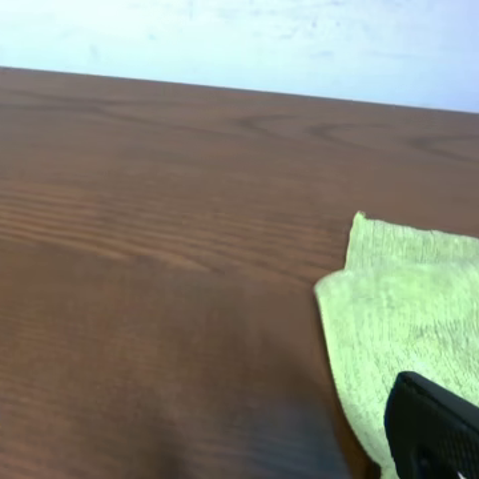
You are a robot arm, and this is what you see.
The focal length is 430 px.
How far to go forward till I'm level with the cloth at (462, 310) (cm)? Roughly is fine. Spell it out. seventeen centimetres
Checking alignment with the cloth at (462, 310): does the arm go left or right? right
